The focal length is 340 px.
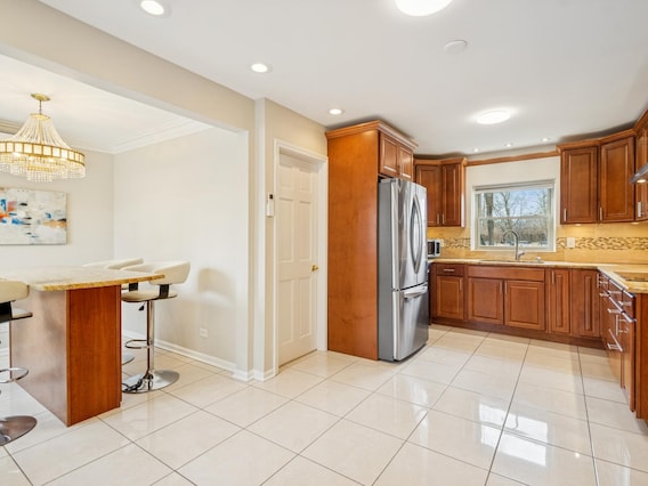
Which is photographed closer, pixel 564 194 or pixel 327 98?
pixel 327 98

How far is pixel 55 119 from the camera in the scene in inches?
142

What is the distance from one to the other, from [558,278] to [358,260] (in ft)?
7.88

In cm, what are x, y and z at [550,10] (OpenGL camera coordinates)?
(123, 126, -181)

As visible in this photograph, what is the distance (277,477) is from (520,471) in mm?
1289

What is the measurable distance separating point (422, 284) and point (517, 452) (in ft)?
6.48

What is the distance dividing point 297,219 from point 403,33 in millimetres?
1910

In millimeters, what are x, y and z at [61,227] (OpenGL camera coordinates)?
(-3409, 200, -4401)

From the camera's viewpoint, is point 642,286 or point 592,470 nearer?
point 592,470

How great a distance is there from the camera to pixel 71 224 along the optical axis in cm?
447

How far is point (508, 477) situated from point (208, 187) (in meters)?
3.23

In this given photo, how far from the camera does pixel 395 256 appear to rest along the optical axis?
332 centimetres

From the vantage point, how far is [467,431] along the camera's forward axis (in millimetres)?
2150

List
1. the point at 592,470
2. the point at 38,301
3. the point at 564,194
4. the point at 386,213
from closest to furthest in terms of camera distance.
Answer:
the point at 592,470 → the point at 38,301 → the point at 386,213 → the point at 564,194

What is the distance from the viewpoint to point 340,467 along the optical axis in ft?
5.99

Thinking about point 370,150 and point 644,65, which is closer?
point 644,65

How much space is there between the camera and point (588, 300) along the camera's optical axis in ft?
12.2

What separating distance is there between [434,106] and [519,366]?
104 inches

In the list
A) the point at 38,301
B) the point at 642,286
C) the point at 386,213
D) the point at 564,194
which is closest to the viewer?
the point at 642,286

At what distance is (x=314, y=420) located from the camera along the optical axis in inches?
90.6

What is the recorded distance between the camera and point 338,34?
81.2 inches

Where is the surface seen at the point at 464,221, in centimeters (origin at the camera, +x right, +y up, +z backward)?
(209, 31, -497)

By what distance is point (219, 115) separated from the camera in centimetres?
272
